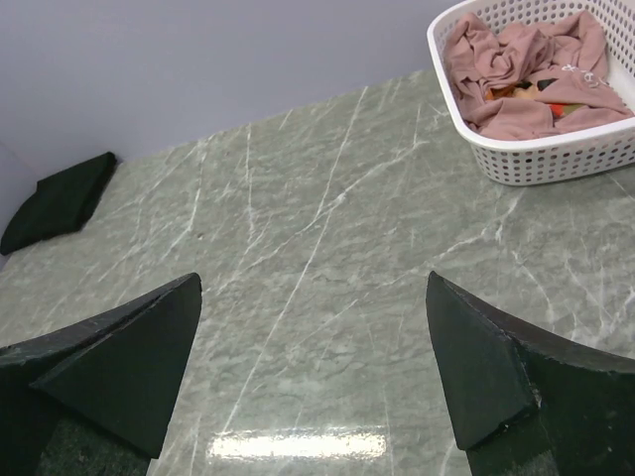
How much farther the point at x=384, y=126 is than the point at x=50, y=412 from the camera: 546 mm.
Relative to the camera, the point at x=293, y=346 sits at a depth of 434 mm.
The range from the camera to the point at x=360, y=210 is 523 mm.
From the look of it, the point at x=214, y=322 is 497 mm from the camera.
From the lens, the point at x=567, y=30 is about 557 mm away.
In camera coordinates, the point at x=327, y=267 has a depth of 485 mm.
The direct distance between the point at x=384, y=126 and the point at x=293, y=346 works out to 371 mm.
